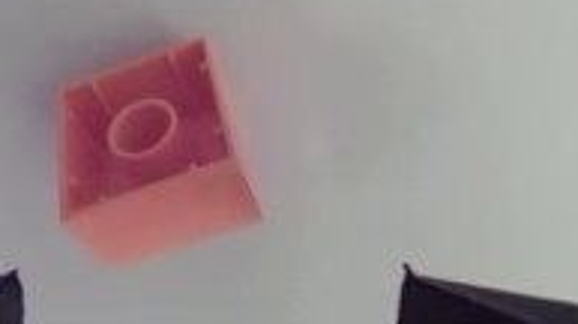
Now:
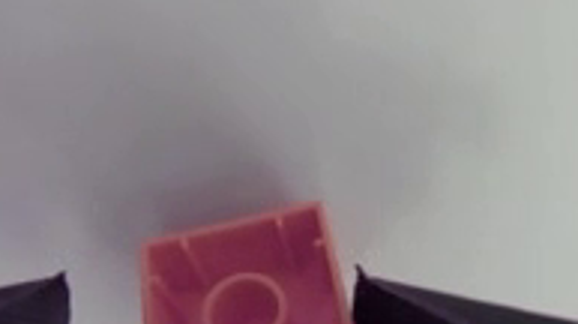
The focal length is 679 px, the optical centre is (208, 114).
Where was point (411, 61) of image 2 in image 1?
out of view
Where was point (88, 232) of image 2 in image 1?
[15, 110]
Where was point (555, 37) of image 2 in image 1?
out of view
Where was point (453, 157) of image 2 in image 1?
out of view
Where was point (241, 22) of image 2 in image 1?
out of view
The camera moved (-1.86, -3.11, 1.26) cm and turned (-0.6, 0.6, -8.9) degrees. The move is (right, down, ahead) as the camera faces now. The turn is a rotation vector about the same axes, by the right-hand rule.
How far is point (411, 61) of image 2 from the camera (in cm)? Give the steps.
In image 1: out of view, so can't triangulate
Depth by eye ≈ 11.4 cm
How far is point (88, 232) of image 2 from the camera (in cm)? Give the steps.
In image 1: (15, 110)
Lens distortion: small
Corrected for the turn = (15, 110) rotated by (0.6, -0.6, 8.9) degrees = (11, 72)
Shift in y = 72 − 232 = -160 px
Pixels from centre = 72 − 114 = -42 px
Depth = (focal length × move down − pixels from centre × move ahead) / shift = (679 × (-3.11) − (-42) × 1.26) / (-160) = (-2111.69 − (-52.92)) / (-160) = -2058.77 / (-160) = 12.9 cm
